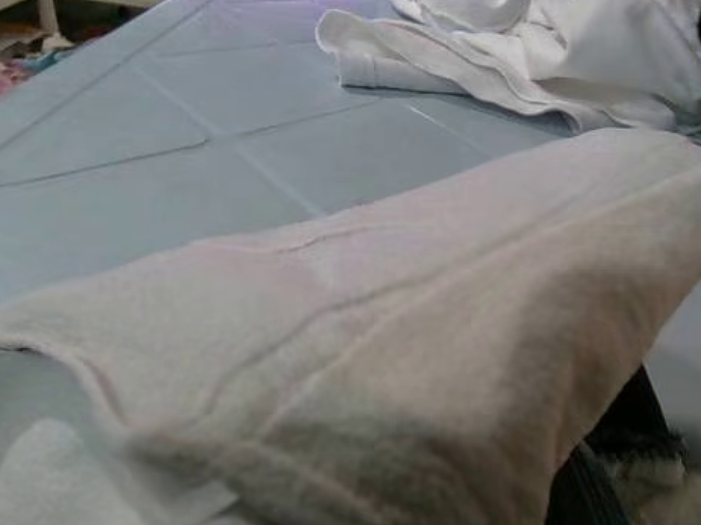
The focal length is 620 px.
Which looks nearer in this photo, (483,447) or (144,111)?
(483,447)

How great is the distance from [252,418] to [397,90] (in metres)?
0.273

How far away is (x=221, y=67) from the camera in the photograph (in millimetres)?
318

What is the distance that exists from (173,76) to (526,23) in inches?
7.71

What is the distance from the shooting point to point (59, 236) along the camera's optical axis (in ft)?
0.577

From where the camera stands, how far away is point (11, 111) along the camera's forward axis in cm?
24.1

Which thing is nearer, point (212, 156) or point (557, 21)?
point (212, 156)

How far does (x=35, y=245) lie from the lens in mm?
170

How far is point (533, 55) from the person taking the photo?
31.4cm

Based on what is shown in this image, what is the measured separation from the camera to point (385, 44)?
1.066 ft

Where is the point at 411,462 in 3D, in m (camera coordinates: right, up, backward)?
(0.006, -0.021, -0.063)

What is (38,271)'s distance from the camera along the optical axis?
0.162 m

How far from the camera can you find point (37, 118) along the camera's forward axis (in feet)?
0.781

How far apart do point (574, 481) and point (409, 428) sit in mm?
20

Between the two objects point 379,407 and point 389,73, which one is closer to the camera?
point 379,407

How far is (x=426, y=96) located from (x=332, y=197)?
130mm

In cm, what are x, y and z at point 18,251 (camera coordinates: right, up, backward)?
(-8.9, 0.3, -16.7)
